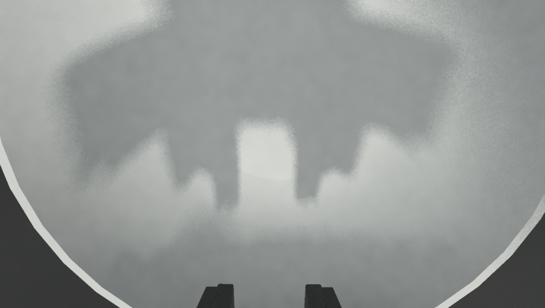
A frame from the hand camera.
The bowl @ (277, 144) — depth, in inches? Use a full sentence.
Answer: The camera sees the bowl @ (277, 144) at a depth of 5.6 inches.
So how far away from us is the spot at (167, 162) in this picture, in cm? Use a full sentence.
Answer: In this image, the depth of the spot at (167, 162) is roughly 13.8 centimeters.
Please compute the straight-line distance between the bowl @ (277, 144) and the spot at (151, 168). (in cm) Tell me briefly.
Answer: Straight-line distance, the bowl @ (277, 144) to the spot at (151, 168): 5.3 centimeters.
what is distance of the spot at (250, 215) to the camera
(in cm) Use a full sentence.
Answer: The spot at (250, 215) appears at a camera distance of 14.7 centimeters.
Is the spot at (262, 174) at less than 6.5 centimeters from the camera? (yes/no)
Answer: no
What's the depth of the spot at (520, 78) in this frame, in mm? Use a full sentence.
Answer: Relative to the camera, the spot at (520, 78) sits at a depth of 99 millimeters.
